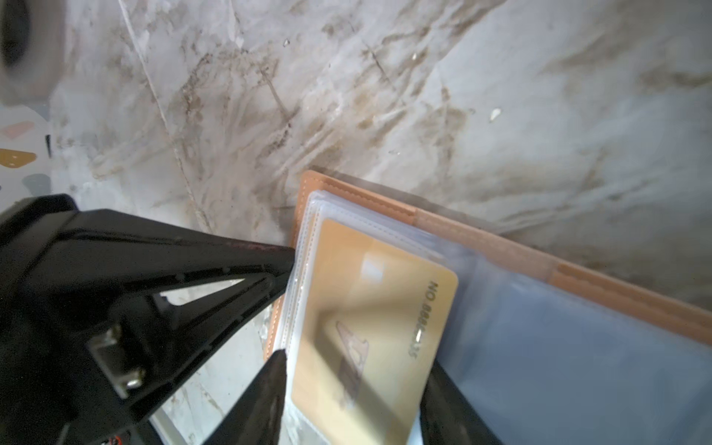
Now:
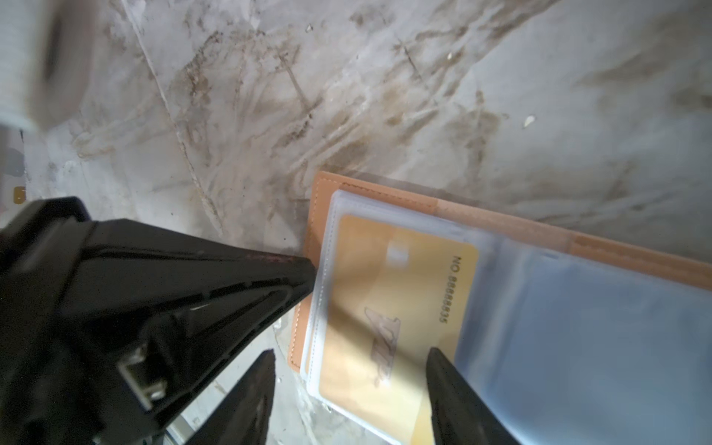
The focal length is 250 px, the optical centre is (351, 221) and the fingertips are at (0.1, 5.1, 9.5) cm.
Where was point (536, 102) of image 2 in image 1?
[501, 95]
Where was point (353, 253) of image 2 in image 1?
[331, 263]
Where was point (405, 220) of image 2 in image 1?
[383, 232]
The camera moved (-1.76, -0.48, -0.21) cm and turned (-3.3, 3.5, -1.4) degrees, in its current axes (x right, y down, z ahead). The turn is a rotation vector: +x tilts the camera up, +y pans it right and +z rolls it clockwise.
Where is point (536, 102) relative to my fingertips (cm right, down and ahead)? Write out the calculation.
Same point in image 1: (501, 95)
Lens distortion: small
Without the rotation = (501, 95) rotated by (3.3, -3.5, 1.4) degrees = (488, 85)
Disparity in x = 488 - 536 = -48 px
Pixels from centre = 488 - 351 = 137 px
Depth = (focal length * move right - pixels from centre * move ahead) / disparity = (250 * (-1.76) - 137 * (-0.21)) / (-48) = (-440 - (-28.77)) / (-48) = -411.23 / (-48) = 8.6 cm
Right of the camera ~ 6.4 cm
Down from the camera ~ -3.8 cm
Offset = (right, down, depth) - fingertips = (6.4, -3.8, 8.6) - (0.1, 5.1, 9.5) = (6.3, -8.9, -0.9) cm
Would the fingertips close on that exact spot? no
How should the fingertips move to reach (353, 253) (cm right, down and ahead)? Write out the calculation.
Same point in image 1: (331, 263)
Lens distortion: small
Without the rotation = (331, 263) rotated by (3.3, -3.5, 1.4) degrees = (315, 248)
Disparity in x = 315 - 353 = -38 px
Pixels from centre = 315 - 351 = -36 px
Depth = (focal length * move right - pixels from centre * move ahead) / disparity = (250 * (-1.76) - (-36) * (-0.21)) / (-38) = (-440 - 7.56) / (-38) = -447.56 / (-38) = 11.8 cm
Right of the camera = (x - centre x) * depth / focal length = (353 - 351) * 11.8 / 250 = 0.1 cm
Down from the camera = (y - centre y) * depth / focal length = (253 - 221) * 11.8 / 250 = 1.5 cm
Offset = (right, down, depth) - fingertips = (0.1, 1.5, 11.8) - (0.1, 5.1, 9.5) = (0.0, -3.6, 2.3) cm
Would the fingertips close on that exact spot? no
